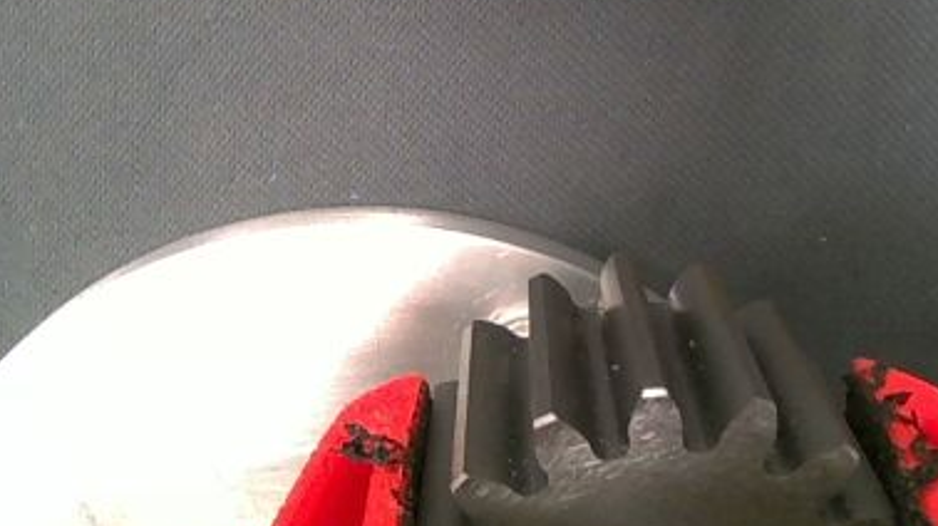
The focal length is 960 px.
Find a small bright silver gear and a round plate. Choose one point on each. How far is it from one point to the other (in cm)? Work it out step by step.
Small bright silver gear: at (656, 502), depth: about 7.6 cm
Round plate: at (120, 460), depth: about 13.5 cm
Difference across the image: about 7.3 cm
Depth difference = 13.5 - 7.6 = 5.9 cm
Total distance = sqrt(difference across the image^2 + depth difference^2) = sqrt(7.3^2 + 5.9^2) = 9.4 cm
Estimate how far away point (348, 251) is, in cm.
13.2
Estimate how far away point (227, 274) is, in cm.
13.1
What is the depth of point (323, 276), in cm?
13.2
